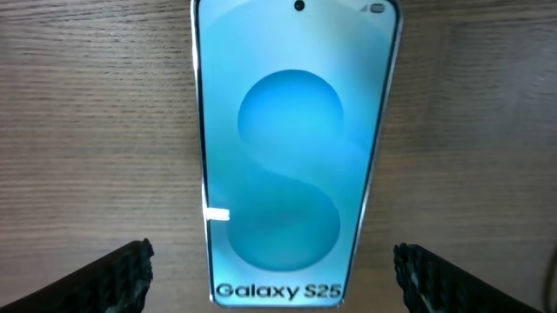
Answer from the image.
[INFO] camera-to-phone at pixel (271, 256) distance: 13.3 cm
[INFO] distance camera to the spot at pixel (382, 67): 10.1 cm
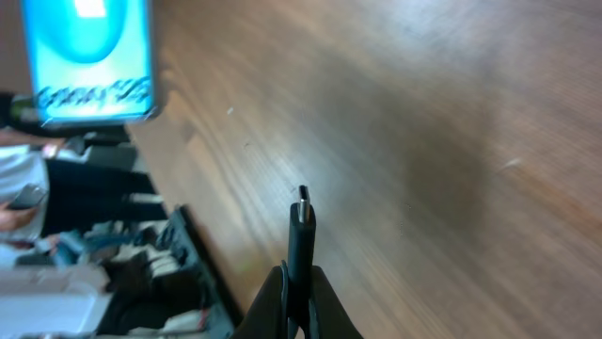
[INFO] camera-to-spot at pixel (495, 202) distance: 23.1 cm
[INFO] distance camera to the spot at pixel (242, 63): 44.1 cm
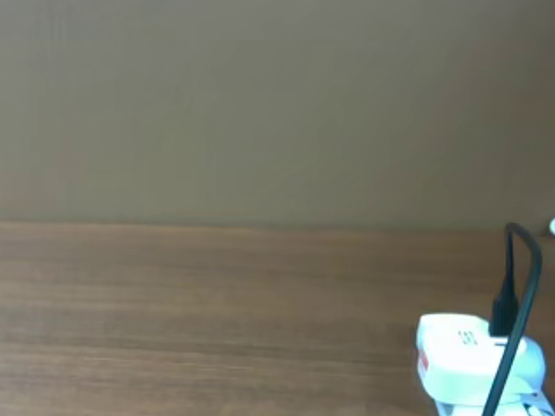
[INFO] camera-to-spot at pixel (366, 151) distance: 60.4 cm
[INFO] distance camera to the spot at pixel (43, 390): 37.2 cm
